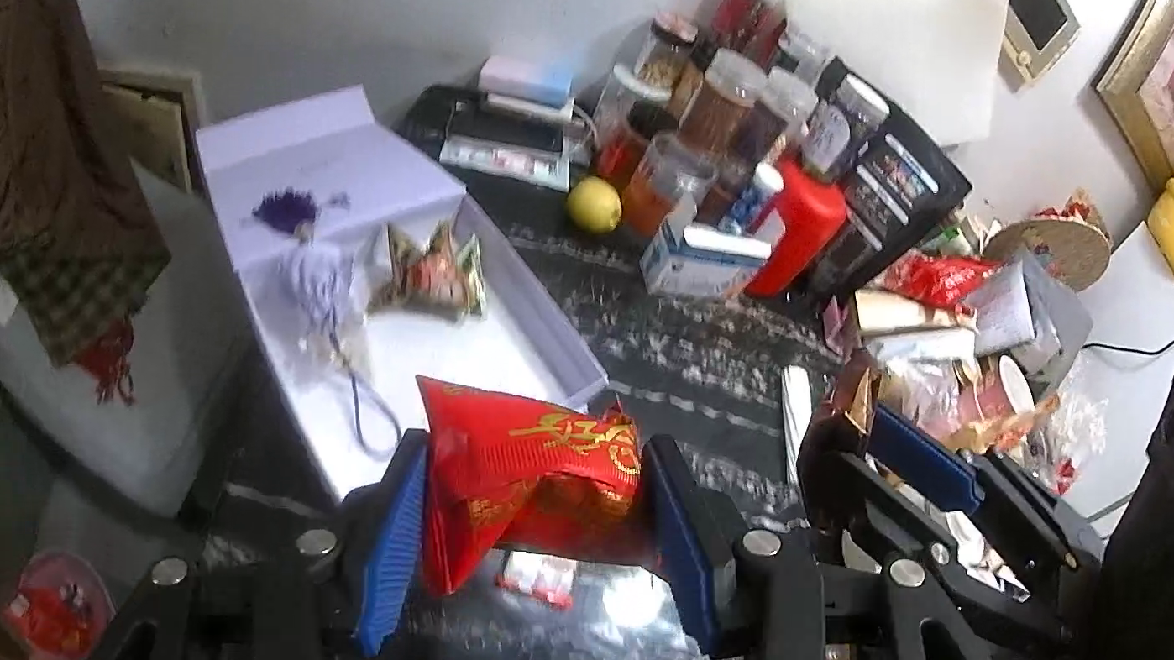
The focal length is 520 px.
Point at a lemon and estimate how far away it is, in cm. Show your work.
Position in the image: (593, 202)
Edge pixels: (568, 193), (621, 219)
Span in pixels = sqrt((621 - 568)^2 + (219 - 193)^2) = 59 px
Real span: about 6.3 cm
Distance = focal length * real span / span in pixels = 520 * 6.3 / 59 = 55.5 cm
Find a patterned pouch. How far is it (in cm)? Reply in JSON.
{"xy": [436, 274], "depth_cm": 39.8}
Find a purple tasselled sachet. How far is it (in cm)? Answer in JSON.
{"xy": [314, 278], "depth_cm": 34.7}
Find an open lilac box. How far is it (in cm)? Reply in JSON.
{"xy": [528, 311], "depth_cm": 44.6}
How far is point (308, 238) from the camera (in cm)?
38.4
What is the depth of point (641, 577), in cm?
36.3
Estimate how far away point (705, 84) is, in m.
0.45
